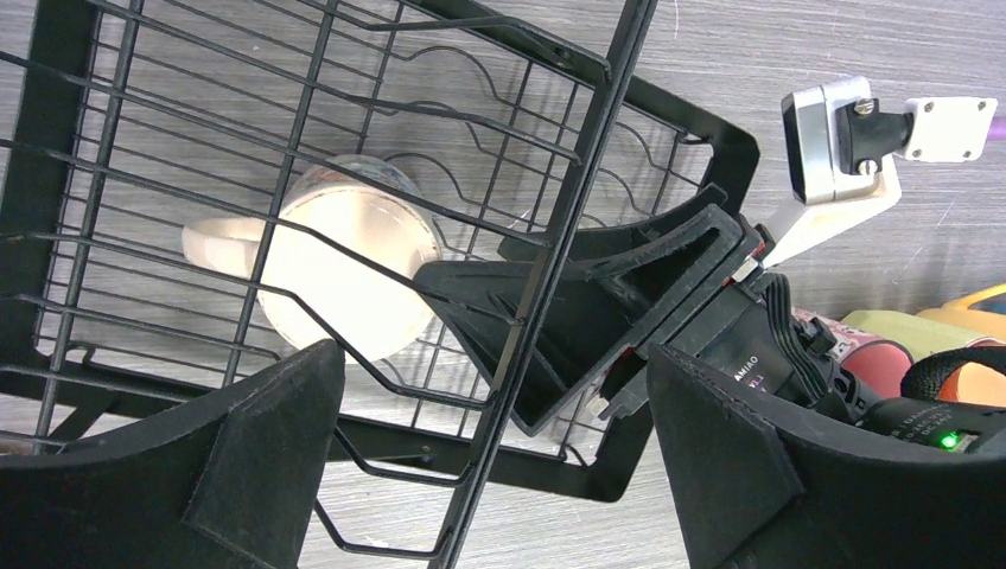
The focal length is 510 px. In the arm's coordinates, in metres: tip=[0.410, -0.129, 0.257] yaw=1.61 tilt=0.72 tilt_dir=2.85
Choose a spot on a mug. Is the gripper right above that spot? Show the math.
Mug: at (375, 311)
Spot straight below the gripper: (457, 306)
Error right in the image ≈ -0.030 m
Error up in the image ≈ -0.004 m
Image right, in the arm's axes = (cos(yaw), sin(yaw)) = (cos(1.61), sin(1.61)) = (-0.039, 0.999)
Image up, in the arm's axes = (-sin(yaw), cos(yaw)) = (-0.999, -0.039)
Move = error right · image right + error up · image up = -0.030 · (-0.039, 0.999) + (-0.004) · (-0.999, -0.039) = (0.005, -0.030) m
New position = tip + move = (0.410, -0.129) + (0.005, -0.030) = (0.415, -0.159) m
Length of the move = √(0.005² + (-0.030)²) = 0.030 m
Lined up (within 0.02 m)? 0.030 ≥ 0.02, so no
